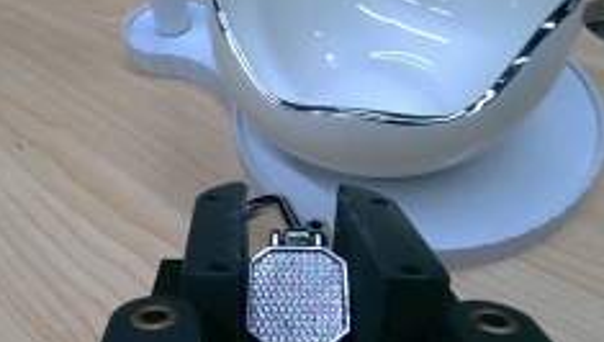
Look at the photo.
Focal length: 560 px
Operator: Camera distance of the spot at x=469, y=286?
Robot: Around 22.5cm.
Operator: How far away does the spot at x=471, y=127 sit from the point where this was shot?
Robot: Around 19.3cm.
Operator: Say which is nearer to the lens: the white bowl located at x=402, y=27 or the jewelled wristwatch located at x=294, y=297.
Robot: The jewelled wristwatch.
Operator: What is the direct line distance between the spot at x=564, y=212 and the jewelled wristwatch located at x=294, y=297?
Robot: Around 17.6cm.
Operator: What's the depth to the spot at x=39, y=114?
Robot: Around 29.9cm.
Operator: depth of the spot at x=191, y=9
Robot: Around 33.6cm.
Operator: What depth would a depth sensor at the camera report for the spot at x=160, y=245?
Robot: Around 24.1cm.
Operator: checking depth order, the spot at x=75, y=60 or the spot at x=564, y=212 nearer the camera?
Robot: The spot at x=564, y=212.
